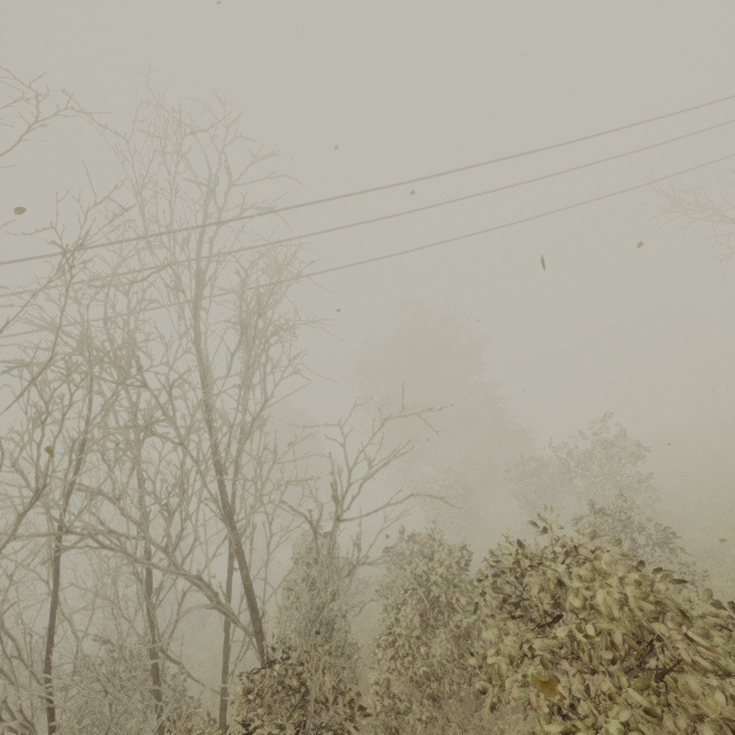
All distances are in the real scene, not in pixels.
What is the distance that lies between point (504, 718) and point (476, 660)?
117 inches

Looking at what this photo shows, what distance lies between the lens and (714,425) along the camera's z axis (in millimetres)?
26453

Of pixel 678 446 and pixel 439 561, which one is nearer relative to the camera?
pixel 439 561

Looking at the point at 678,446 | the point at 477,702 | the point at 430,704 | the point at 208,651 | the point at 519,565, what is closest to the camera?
the point at 519,565

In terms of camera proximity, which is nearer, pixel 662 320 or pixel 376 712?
pixel 376 712

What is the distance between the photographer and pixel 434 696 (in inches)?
256

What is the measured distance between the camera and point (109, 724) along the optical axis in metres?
4.54

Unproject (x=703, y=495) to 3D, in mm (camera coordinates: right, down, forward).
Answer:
(13675, 5213, 14961)

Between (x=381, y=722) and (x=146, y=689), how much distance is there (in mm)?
3954

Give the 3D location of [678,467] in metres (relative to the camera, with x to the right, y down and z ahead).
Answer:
(18.36, 5.94, 21.72)

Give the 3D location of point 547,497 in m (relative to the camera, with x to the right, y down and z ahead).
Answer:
(8.38, 6.08, 17.14)

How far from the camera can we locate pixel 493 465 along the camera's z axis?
2453 cm

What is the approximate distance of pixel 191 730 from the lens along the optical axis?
5.64m

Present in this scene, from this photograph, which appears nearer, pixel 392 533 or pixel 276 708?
pixel 276 708

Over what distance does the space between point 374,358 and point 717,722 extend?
2986cm

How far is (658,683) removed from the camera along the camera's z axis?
3881mm

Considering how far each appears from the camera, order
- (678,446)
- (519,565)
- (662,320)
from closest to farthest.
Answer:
(519,565), (678,446), (662,320)

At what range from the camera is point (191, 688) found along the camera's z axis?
449 inches

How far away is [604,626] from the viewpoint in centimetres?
364

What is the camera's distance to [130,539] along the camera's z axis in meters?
5.65
